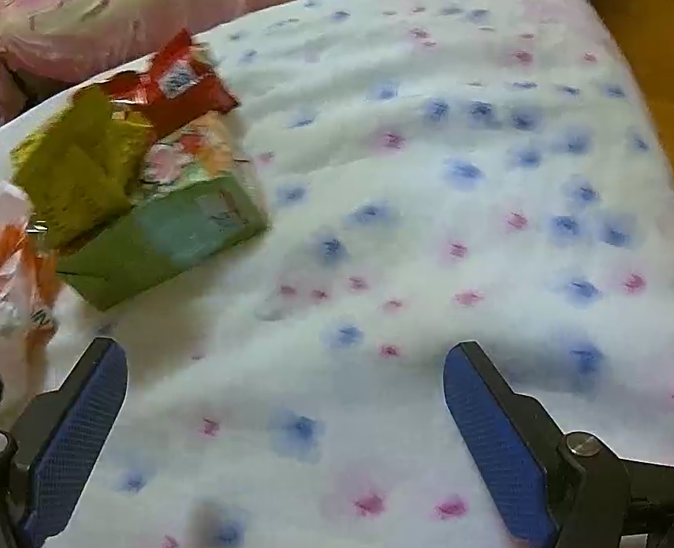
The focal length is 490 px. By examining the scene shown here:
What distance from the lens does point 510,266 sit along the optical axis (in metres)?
0.137

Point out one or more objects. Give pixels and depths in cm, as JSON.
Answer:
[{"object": "carton", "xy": [168, 218], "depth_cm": 16.9}]

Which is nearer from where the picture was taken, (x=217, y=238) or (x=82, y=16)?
(x=217, y=238)

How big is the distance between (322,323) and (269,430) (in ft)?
0.118

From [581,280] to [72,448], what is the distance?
0.429 feet

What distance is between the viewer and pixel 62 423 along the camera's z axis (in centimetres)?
7.7

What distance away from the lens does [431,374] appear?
4.98 inches

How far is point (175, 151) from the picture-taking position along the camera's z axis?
18.2 centimetres

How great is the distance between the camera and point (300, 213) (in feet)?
0.584

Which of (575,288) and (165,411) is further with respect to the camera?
(165,411)

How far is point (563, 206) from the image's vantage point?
5.54 inches

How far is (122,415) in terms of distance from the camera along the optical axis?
0.501ft

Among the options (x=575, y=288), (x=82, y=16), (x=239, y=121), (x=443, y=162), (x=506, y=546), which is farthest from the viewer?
(x=82, y=16)

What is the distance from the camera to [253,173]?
0.201 meters

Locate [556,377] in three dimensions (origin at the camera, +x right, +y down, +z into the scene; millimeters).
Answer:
(56, 27, 113)

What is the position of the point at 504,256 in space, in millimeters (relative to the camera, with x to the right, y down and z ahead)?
(50, -4, 139)

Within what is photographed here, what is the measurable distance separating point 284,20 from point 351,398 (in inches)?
9.98

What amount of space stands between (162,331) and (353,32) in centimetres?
18.7
